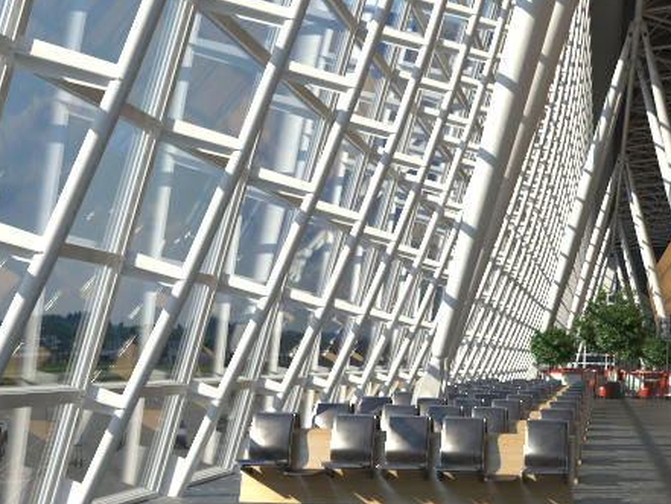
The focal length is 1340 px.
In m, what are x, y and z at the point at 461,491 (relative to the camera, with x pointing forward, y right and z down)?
(12.85, 1.22, 2.31)

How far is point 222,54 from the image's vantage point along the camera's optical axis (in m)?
12.3

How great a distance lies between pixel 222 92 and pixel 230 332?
10.9 feet

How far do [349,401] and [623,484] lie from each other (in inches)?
331

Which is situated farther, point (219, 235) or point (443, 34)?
point (443, 34)

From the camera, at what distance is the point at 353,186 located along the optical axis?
18976 millimetres

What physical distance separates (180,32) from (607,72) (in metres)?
49.1

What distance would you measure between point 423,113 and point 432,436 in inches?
373

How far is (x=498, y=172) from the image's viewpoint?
2014 cm

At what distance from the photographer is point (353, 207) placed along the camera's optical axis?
62.3 feet

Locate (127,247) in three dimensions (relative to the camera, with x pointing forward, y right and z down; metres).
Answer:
(11.08, -1.65, -0.03)

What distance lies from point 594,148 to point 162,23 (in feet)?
138

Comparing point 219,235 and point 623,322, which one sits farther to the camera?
point 623,322

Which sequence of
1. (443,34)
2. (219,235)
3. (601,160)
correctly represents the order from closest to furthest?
(219,235) < (443,34) < (601,160)

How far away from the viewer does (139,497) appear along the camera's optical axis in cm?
1310

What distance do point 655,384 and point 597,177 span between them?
9.13 metres

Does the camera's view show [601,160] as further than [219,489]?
Yes

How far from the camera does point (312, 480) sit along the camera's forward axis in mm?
13169

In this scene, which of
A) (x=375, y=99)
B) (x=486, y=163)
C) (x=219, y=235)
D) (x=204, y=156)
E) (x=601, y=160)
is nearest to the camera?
(x=204, y=156)

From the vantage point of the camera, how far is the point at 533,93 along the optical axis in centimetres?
2255

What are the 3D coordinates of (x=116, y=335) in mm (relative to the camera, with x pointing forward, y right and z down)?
(11602, -1823, 713)

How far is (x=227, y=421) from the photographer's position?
51.8ft

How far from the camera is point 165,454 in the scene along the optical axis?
44.9ft
